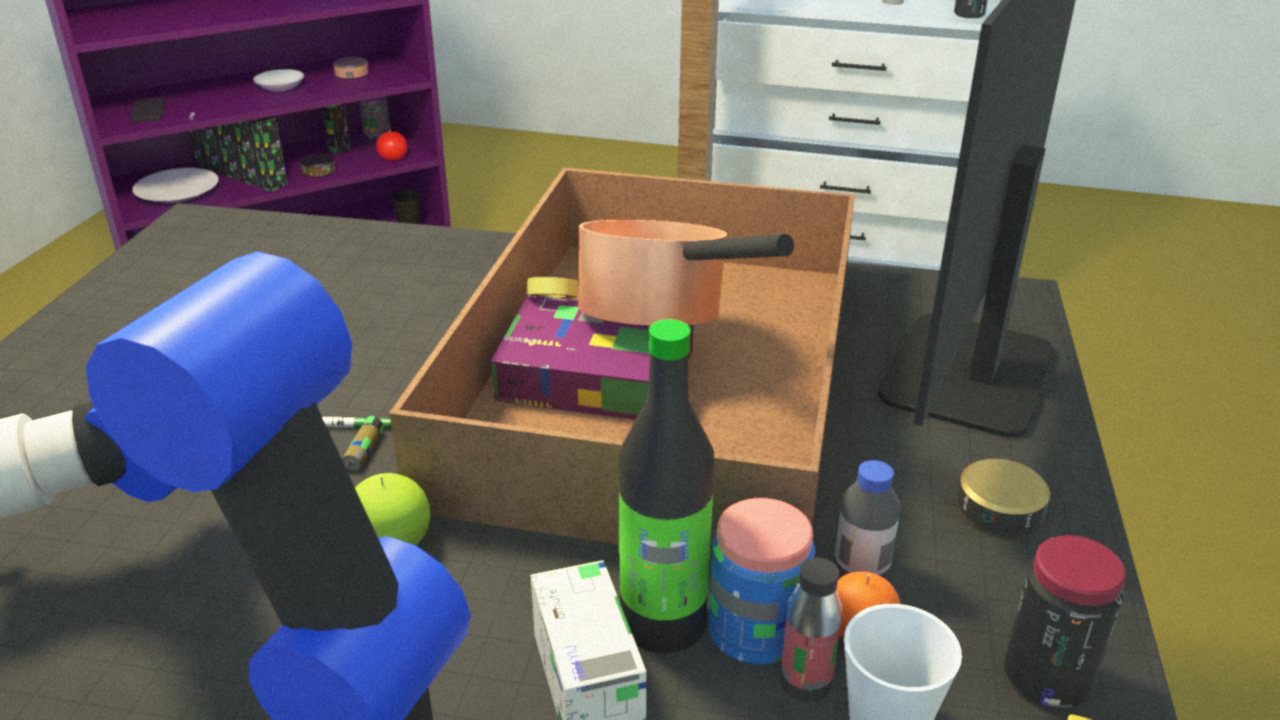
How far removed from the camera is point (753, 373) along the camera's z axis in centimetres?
130.9

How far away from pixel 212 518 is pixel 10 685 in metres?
0.232

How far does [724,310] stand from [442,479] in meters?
0.507

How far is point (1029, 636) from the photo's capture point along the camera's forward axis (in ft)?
2.879

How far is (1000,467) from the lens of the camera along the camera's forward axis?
1109mm

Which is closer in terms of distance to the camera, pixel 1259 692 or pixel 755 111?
pixel 1259 692

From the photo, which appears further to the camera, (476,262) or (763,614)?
(476,262)

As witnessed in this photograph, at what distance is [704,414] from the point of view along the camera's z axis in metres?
1.238

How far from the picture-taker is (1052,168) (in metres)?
3.896

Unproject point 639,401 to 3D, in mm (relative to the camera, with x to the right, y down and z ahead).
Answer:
(-1, 46, 1213)

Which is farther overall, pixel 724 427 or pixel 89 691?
pixel 724 427

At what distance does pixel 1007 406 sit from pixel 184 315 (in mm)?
932

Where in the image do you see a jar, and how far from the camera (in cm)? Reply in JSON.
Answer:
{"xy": [756, 577], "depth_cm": 88.0}

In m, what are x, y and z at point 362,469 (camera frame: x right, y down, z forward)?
(-0.291, 0.115, 1.157)

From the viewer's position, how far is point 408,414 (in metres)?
1.035

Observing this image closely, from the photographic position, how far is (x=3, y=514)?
94.4 cm

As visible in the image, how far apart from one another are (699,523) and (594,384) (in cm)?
36.0

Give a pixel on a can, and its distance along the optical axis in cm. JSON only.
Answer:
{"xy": [1003, 497], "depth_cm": 106.9}

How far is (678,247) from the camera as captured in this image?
3.929 ft
